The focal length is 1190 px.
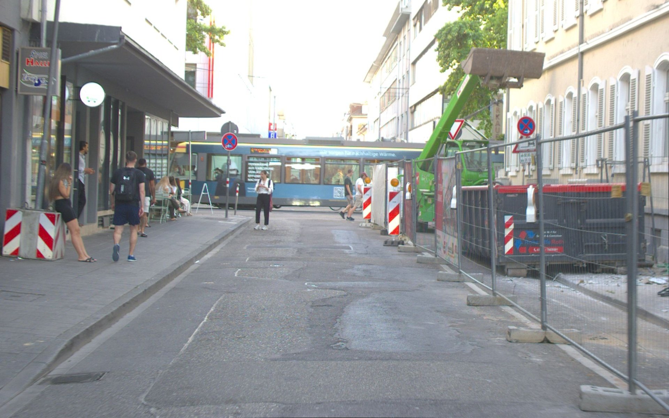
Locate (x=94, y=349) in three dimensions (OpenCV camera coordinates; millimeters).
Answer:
(-2254, 1360, 11328)

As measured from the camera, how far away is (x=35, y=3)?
1954 centimetres

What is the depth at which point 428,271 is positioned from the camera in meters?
20.1

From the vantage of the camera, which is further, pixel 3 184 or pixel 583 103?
pixel 583 103

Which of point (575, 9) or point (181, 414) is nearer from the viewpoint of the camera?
point (181, 414)

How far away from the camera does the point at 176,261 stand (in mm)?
20134

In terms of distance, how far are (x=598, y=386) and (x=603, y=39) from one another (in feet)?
68.8

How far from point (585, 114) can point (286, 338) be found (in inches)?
827

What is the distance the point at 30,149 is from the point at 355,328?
9.40 m

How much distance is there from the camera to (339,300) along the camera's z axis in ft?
48.9

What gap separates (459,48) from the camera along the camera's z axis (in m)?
59.6

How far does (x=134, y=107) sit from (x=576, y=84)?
11.9 metres

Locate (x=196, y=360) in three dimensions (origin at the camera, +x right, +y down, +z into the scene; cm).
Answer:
(-118, 135, 1039)

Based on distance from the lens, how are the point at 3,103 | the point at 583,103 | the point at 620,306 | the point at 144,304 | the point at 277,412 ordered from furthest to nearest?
the point at 583,103, the point at 3,103, the point at 620,306, the point at 144,304, the point at 277,412

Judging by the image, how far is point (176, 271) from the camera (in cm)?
1817

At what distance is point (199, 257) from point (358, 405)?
13607mm

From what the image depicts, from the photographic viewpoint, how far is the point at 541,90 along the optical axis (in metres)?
37.7

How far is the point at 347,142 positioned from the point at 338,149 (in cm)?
58

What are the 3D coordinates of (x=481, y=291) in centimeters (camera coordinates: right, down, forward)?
(212, 122, 1702)

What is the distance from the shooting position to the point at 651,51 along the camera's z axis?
25.0 meters

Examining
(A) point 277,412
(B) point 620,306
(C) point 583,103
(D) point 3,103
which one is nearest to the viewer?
(A) point 277,412

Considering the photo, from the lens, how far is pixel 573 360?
1047 cm

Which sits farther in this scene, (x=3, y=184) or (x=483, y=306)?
(x=3, y=184)
